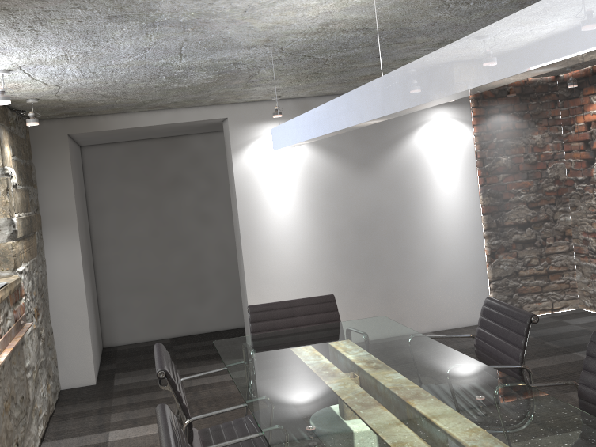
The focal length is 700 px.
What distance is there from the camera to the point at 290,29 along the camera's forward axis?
315 cm

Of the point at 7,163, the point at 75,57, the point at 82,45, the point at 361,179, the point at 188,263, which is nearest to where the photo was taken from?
the point at 82,45

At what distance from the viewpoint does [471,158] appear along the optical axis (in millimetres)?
6296

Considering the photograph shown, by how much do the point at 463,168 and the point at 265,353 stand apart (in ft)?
12.0

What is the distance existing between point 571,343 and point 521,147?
5.00ft

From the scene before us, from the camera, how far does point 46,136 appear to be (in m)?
5.45

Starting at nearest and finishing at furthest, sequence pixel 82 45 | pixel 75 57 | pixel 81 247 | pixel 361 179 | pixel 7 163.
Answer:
1. pixel 82 45
2. pixel 75 57
3. pixel 7 163
4. pixel 81 247
5. pixel 361 179

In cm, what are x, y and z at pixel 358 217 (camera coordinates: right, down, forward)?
(52, -6, 607)

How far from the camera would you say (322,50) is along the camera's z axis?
3774 millimetres

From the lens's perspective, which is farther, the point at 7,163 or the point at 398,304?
the point at 398,304

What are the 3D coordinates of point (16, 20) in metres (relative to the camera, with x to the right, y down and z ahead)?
(-1.02, -0.73, 2.47)

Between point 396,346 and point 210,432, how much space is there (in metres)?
0.88

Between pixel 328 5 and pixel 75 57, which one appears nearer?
pixel 328 5

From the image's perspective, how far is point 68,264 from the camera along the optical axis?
18.1ft

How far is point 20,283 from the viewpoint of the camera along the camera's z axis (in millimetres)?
4134

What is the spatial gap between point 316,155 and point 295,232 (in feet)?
2.22

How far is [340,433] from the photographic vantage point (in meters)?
2.12

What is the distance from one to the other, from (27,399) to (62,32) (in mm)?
2283

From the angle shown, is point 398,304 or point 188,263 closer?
point 398,304

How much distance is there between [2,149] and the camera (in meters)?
4.13

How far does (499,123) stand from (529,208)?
769 millimetres

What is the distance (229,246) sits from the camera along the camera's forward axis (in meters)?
7.20

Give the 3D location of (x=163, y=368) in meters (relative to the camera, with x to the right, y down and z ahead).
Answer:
(-0.49, 0.53, 2.58)
